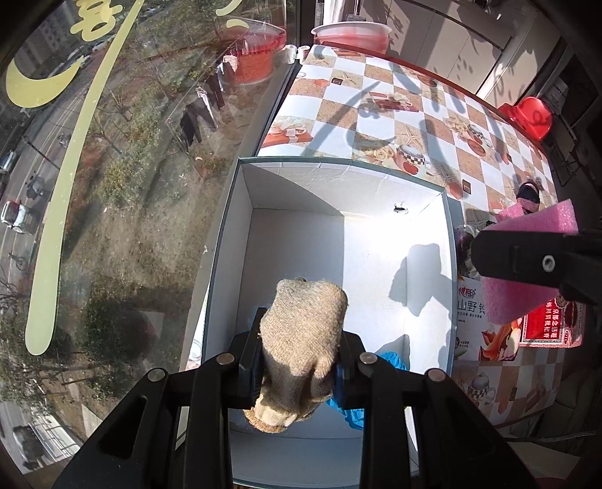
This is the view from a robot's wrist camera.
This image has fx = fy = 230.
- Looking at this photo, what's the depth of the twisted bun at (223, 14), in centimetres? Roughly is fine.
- not found
